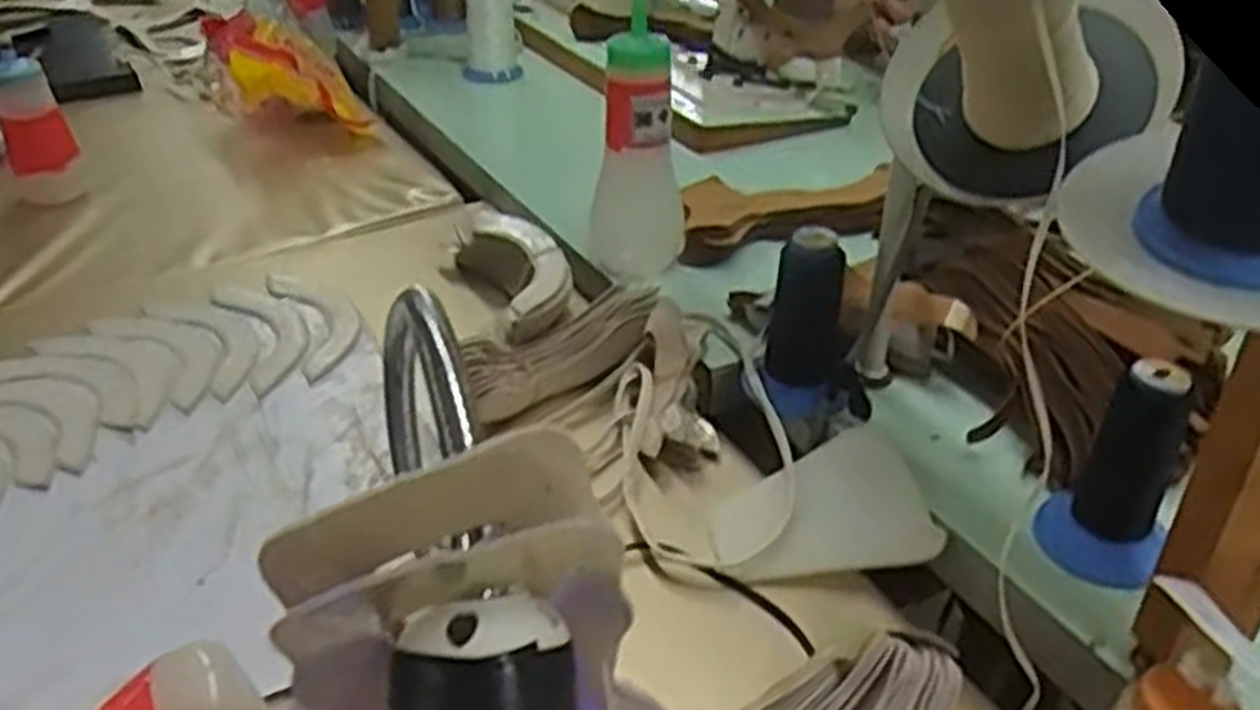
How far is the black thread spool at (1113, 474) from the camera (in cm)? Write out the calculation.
Edges: (1168, 361), (1080, 579)
Physical span ≈ 12.0 cm
Apparent span = √((1168 − 1080)² + (579 − 361)²) = 235 px
Focal length ≈ 1050 px
Distance from the camera = focal length × physical span / apparent span = 1050 × 12.0 / 235 = 53.6 cm
